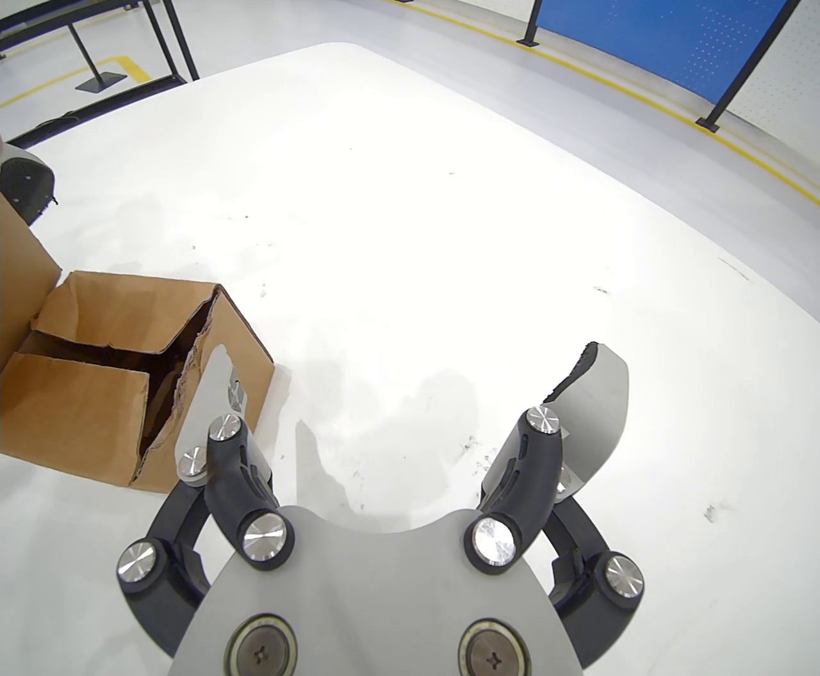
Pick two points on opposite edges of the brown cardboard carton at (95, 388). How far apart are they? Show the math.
True size ≈ 8.1 cm
Endpoints: (63, 470), (141, 276)
Size in the image = √((141 - 63)² + (470 - 276)²) = 209 px
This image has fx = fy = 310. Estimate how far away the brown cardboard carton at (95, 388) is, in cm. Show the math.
Depth = focal length × true size / size in the image = 310 × 8.1 / 209 = 12.0 cm
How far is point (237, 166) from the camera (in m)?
0.312
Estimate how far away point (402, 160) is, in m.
0.314
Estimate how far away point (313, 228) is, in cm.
26.8
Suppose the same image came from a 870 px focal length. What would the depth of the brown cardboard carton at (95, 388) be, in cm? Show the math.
Depth = focal length × true size / size in the image = 870 × 8.1 / 209 = 33.7 cm
